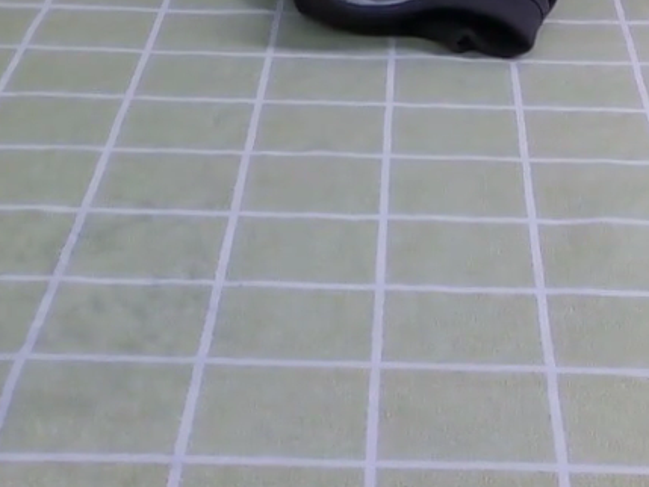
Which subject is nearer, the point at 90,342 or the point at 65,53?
the point at 90,342

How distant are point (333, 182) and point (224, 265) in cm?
5.6

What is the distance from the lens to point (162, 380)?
359mm

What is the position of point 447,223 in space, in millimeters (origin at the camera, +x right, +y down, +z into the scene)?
(38, -6, 421)

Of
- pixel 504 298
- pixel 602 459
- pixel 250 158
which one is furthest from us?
pixel 250 158

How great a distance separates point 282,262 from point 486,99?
0.125 metres

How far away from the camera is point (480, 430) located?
0.338 meters

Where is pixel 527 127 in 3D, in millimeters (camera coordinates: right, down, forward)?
(70, -40, 472)

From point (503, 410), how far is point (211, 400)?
75 mm

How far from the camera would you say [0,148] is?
18.37 inches

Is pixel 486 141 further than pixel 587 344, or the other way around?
pixel 486 141

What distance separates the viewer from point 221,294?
0.392m

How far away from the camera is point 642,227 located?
0.417 metres

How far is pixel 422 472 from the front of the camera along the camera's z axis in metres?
0.326

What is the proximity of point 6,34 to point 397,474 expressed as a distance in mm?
291

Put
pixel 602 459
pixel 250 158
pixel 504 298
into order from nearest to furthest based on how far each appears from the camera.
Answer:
pixel 602 459 → pixel 504 298 → pixel 250 158

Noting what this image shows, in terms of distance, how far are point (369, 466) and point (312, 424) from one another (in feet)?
0.070

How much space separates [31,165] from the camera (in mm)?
456

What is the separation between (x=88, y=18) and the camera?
1.814ft

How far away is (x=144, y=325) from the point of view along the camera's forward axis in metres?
0.380

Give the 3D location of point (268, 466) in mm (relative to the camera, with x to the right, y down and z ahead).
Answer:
(-13, 54, 330)

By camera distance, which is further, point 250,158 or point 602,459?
point 250,158

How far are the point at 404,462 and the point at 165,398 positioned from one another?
2.58 inches
